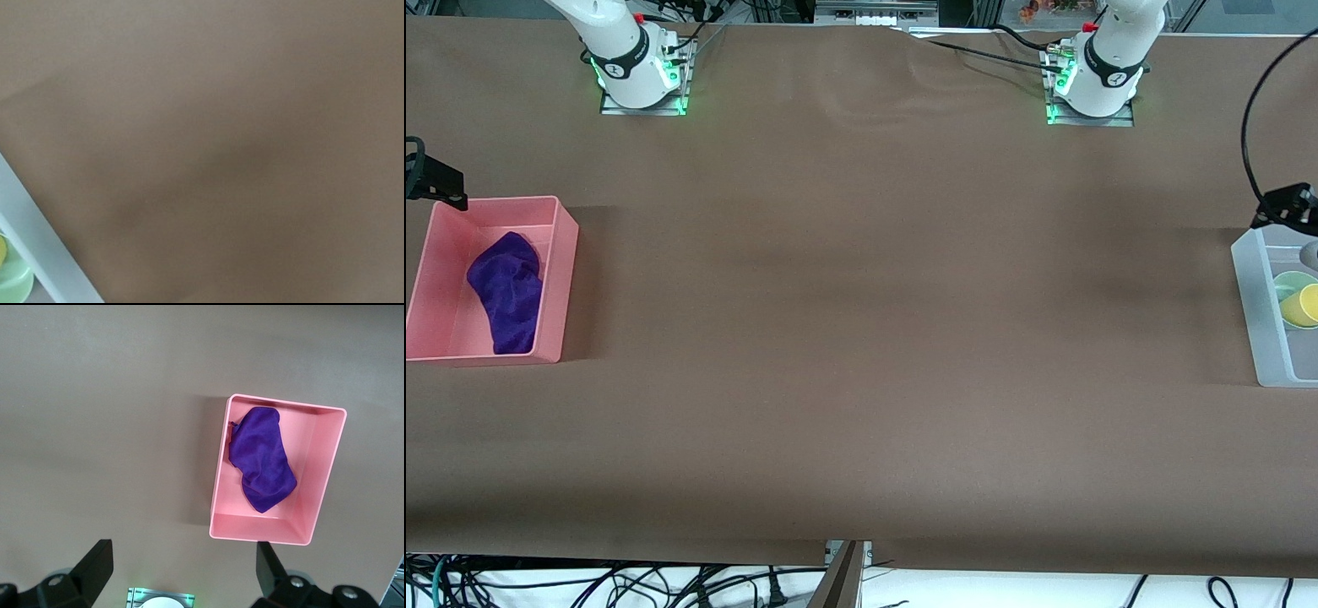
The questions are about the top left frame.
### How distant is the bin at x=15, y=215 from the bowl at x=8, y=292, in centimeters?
12.9

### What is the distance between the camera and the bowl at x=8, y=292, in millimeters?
514

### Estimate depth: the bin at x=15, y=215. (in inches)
17.7

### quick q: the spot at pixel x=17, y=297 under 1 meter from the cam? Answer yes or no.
yes

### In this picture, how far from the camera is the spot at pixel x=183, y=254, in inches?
22.5

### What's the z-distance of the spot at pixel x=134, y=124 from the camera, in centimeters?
52.0

